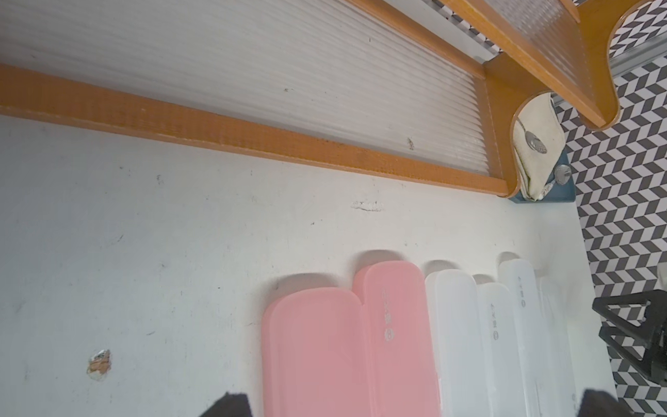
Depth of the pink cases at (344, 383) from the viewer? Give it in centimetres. 26.2
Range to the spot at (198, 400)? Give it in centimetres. 22.0
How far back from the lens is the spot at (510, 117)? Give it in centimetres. 46.1
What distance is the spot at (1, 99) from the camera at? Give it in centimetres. 18.4
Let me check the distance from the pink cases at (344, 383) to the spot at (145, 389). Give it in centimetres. 12.4
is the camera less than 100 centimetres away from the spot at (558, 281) Yep.
